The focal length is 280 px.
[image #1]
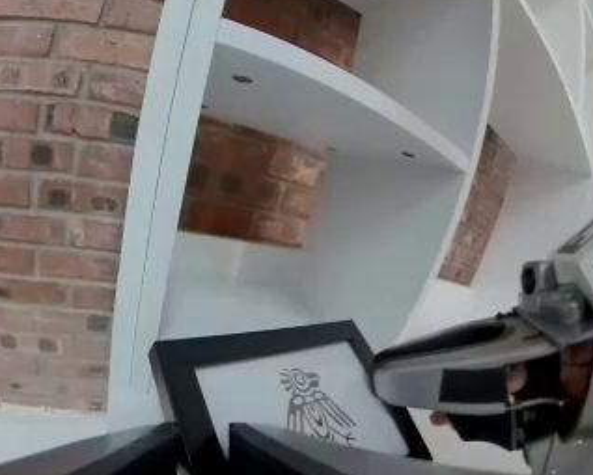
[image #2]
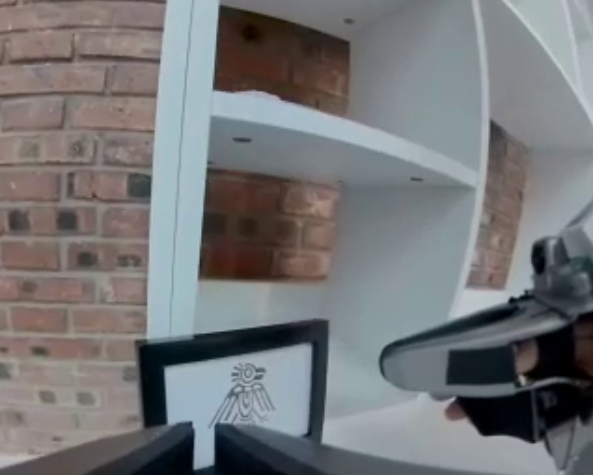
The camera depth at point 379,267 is 15.1 inches.
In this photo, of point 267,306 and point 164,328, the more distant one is point 267,306.
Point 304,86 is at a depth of 20.6 inches.
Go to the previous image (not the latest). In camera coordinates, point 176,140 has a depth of 5.5 inches.
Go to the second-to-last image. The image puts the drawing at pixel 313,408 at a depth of 5.0 inches.
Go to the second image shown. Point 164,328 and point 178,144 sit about 4.5 inches from each other.
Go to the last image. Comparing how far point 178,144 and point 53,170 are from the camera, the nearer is point 178,144.
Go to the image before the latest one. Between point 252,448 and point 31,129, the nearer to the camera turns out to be point 252,448.
